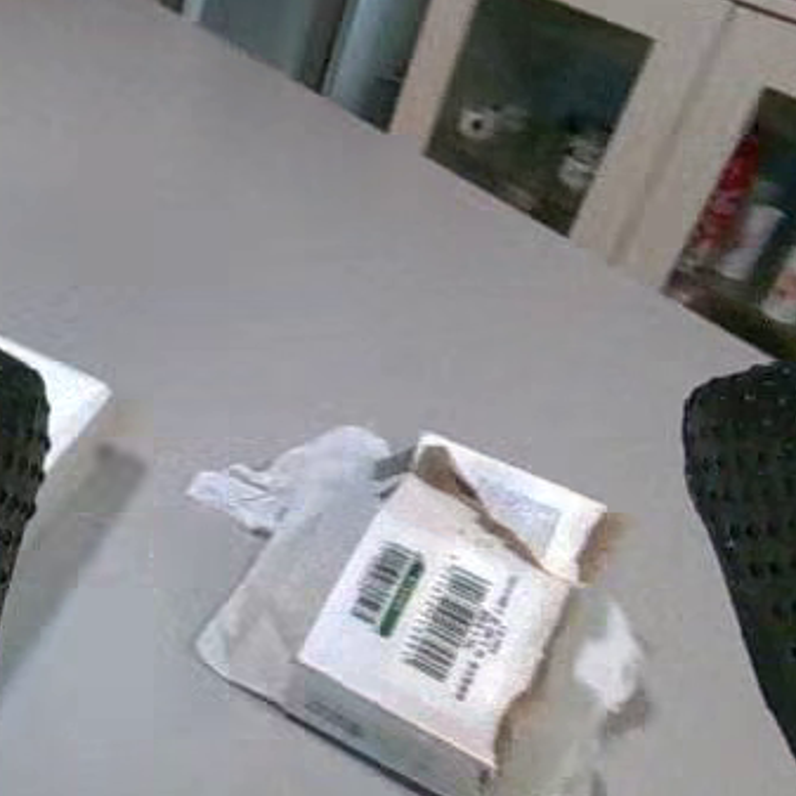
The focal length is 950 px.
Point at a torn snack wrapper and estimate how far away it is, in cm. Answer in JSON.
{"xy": [416, 620], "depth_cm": 25.5}
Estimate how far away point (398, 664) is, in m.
0.249
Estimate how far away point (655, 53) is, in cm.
99.5
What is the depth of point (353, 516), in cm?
31.5
